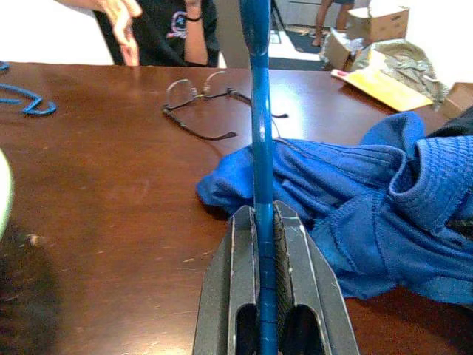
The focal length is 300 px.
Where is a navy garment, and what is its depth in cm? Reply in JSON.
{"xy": [375, 203], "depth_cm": 21.8}
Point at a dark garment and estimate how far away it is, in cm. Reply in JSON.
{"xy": [160, 33], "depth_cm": 90.4}
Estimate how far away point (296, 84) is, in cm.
58.9
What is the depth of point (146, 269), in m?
0.26
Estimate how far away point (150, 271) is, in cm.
26.1
